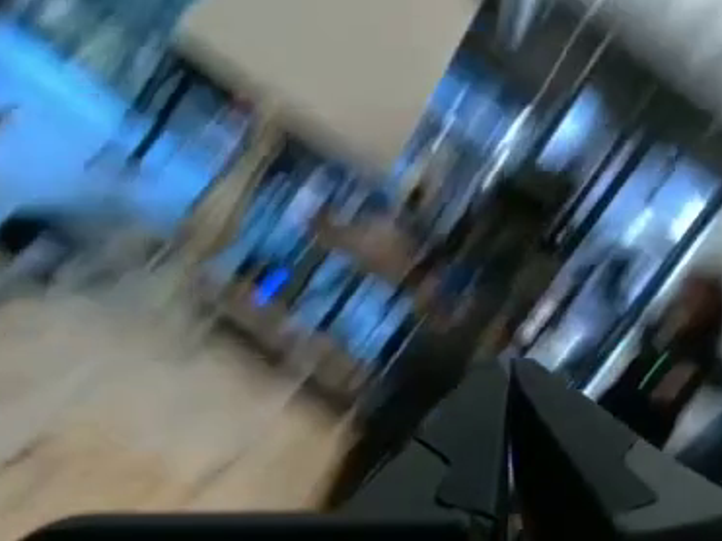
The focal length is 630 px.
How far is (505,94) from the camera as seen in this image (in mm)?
3596

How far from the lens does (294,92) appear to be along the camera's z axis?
1.853ft

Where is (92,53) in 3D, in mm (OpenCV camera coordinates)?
(-1752, -1437, 4452)

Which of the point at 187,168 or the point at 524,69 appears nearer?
the point at 524,69

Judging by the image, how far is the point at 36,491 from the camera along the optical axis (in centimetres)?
42.4

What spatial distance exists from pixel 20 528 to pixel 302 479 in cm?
26.7

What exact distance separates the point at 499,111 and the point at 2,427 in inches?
137.11

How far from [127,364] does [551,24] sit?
3478mm

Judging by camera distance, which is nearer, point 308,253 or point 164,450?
point 164,450

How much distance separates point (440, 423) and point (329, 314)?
119.68 inches

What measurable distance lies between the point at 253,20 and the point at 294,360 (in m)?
0.435

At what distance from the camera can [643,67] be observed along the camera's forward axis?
3497 millimetres

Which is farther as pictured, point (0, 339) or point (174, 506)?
point (0, 339)

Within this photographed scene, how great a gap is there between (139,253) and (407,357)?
1.143 ft

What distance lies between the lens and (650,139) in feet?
11.732

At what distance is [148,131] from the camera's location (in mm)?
4504

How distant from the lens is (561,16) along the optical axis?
3.459 metres

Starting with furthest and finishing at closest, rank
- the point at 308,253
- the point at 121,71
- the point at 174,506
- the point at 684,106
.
the point at 121,71 > the point at 684,106 > the point at 308,253 > the point at 174,506

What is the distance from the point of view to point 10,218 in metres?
0.700

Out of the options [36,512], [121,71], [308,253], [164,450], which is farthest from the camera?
[121,71]

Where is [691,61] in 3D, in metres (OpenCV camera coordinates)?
(1.834, -1.166, 3.284)

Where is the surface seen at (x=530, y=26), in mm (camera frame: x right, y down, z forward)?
(967, -1392, 3500)

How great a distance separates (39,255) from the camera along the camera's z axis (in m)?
0.684
